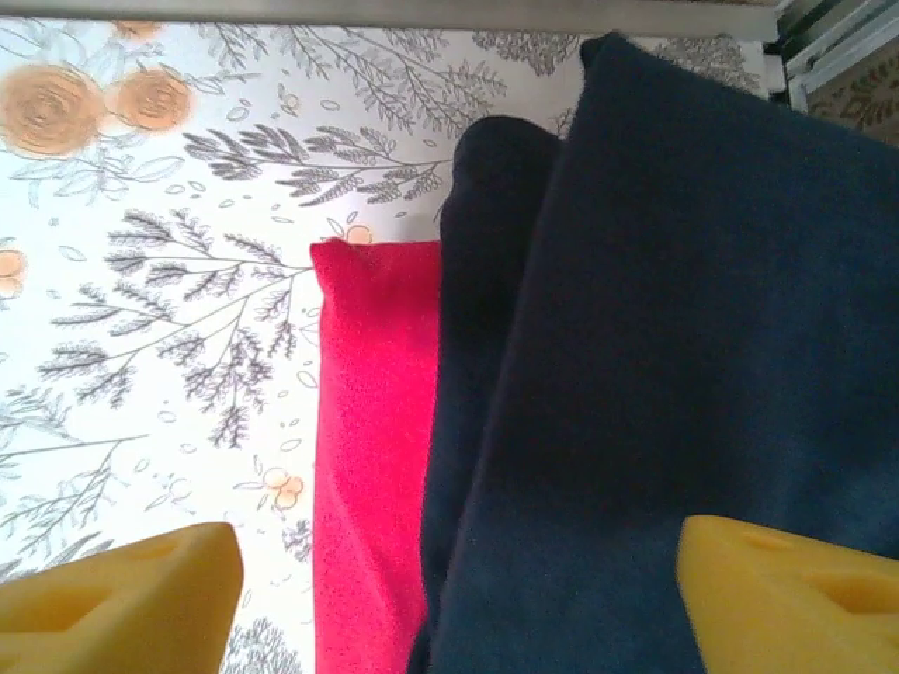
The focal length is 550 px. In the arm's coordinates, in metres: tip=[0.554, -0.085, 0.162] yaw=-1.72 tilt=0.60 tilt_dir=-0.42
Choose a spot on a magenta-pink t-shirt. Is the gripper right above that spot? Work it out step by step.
Magenta-pink t-shirt: pixel (372, 450)
Spot straight below the gripper: (416, 491)
Gap right in the image ≈ -0.012 m
Gap up in the image ≈ 0.012 m
Image right, in the arm's axes = (cos(yaw), sin(yaw)) = (cos(-1.72), sin(-1.72)) = (-0.149, -0.989)
Image up, in the arm's axes = (-sin(yaw), cos(yaw)) = (0.989, -0.149)
Move = gap right * image right + gap up * image up = -0.012 * (-0.149, -0.989) + 0.012 * (0.989, -0.149) = (0.014, 0.010) m
Target = tip + move = (0.554, -0.085) + (0.014, 0.010) = (0.568, -0.075) m
Length of the move = sqrt(0.014^2 + 0.010^2) = 0.017 m
Lined up (within 0.02 m)? 0.017 < 0.02, so yes
